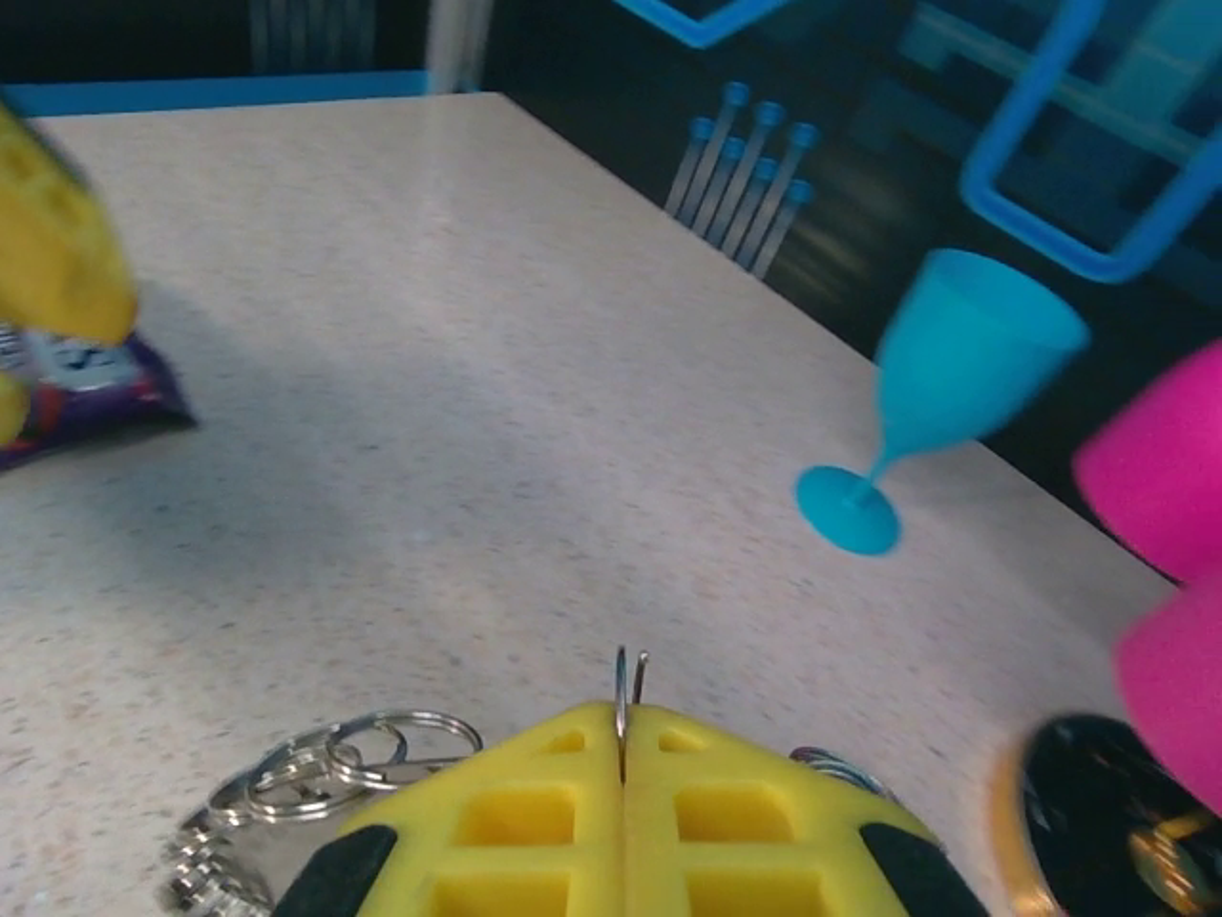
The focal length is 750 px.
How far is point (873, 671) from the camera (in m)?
0.397
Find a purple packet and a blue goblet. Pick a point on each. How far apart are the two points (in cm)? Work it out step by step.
Purple packet: at (90, 390), depth ~ 34.9 cm
Blue goblet: at (978, 339), depth ~ 35.0 cm
Gap across the image ~ 41.9 cm
Depth gap = 35.0 - 34.9 = 0.1 cm
Straight-line distance = sqrt(gap across the image**2 + depth gap**2) = sqrt(41.9**2 + 0.1**2) = 41.9 cm
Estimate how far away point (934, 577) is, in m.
0.463
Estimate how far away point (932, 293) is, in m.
0.365
